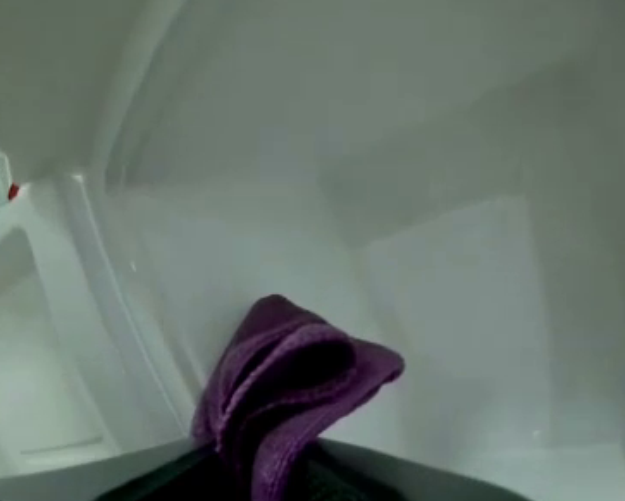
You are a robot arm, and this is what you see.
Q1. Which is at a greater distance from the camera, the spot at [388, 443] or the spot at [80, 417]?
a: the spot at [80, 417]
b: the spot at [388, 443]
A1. b: the spot at [388, 443]

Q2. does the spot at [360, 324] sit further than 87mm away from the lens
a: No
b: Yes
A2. b: Yes

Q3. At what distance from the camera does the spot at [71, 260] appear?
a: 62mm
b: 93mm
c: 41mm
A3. b: 93mm

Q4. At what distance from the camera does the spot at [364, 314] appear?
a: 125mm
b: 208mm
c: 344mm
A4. b: 208mm

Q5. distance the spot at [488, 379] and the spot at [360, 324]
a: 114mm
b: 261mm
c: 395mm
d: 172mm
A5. a: 114mm

